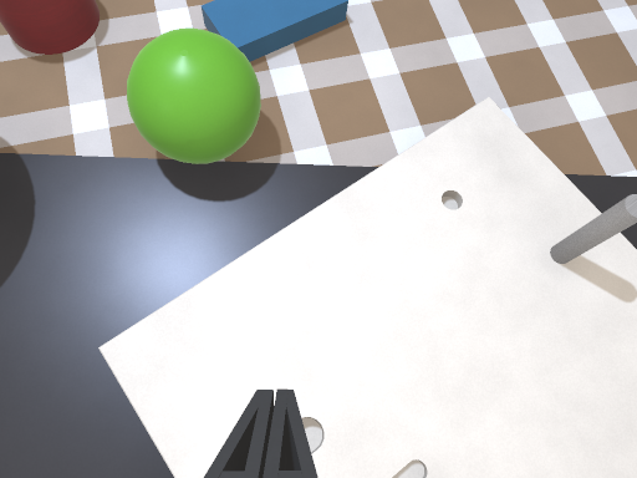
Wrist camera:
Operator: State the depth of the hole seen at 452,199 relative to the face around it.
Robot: 0.006 metres
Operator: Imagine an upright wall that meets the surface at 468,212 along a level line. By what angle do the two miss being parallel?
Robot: 89°
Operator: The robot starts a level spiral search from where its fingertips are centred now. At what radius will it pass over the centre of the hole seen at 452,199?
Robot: 0.122 metres
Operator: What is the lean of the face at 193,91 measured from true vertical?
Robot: 57°
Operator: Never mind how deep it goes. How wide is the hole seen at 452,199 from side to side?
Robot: 0.010 metres
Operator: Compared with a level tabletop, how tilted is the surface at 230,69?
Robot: 38°
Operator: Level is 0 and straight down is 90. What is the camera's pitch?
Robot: 69°
